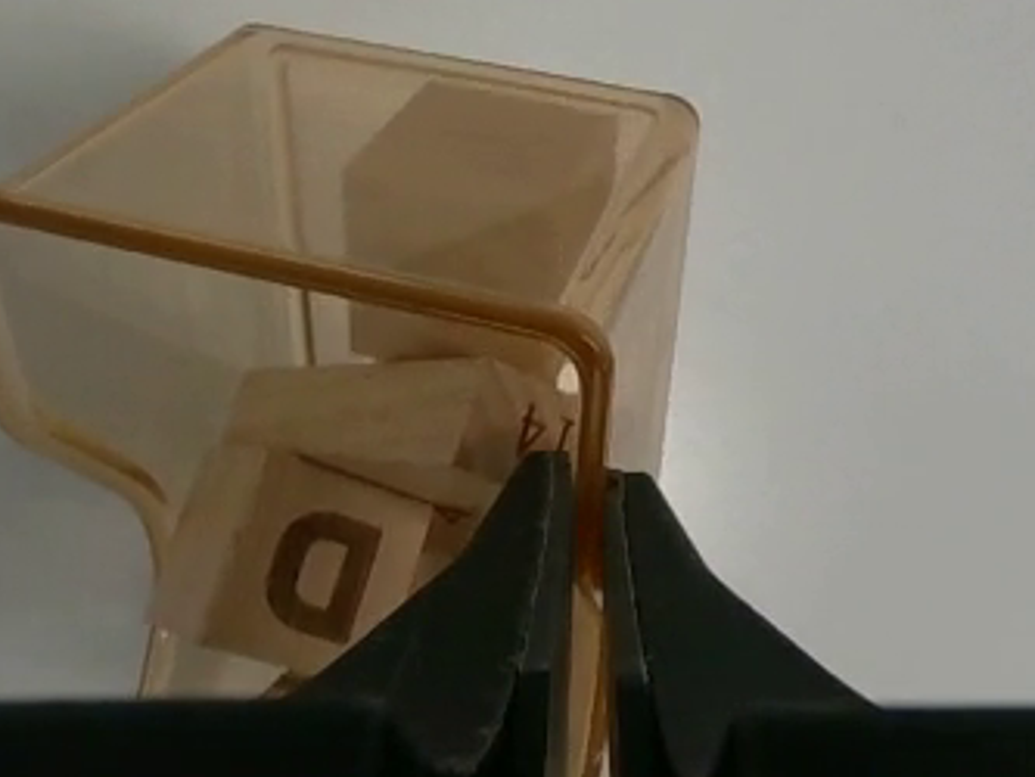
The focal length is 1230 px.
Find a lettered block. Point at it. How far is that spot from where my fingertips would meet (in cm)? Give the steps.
Where the fingertips would meet: at (577, 494), depth ≈ 14.9 cm
Lettered block: at (290, 557), depth ≈ 15.7 cm
Ahead = object depth - fingertip depth = 15.7 - 14.9 = 0.8 cm
Right of the fingertips ≈ -3.7 cm
Down from the fingertips ≈ 0.9 cm
Distance = √(ahead² + right² + down²) = √(0.8² + (-3.7)² + 0.9²) = 3.9 cm
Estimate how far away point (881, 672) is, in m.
0.34
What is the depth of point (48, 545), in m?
0.26
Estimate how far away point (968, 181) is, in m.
0.35
